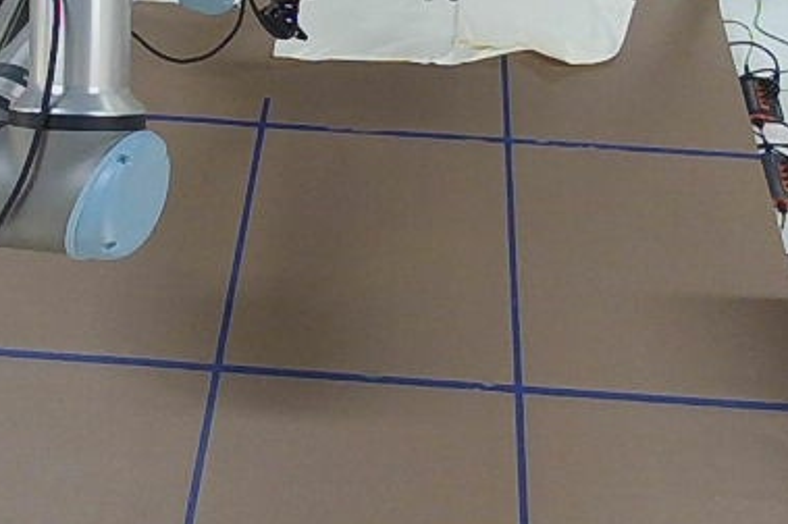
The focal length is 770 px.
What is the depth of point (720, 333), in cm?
105.2
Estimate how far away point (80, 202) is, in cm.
63.2
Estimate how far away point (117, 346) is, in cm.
103.8
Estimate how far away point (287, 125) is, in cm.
125.6
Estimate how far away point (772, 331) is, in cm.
105.1
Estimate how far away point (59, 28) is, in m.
0.631
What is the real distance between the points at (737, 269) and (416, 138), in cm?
50.9
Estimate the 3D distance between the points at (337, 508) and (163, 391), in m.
0.271
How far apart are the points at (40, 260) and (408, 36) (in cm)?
70.1
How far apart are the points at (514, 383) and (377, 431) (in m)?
0.190
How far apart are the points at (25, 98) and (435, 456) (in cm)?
64.4
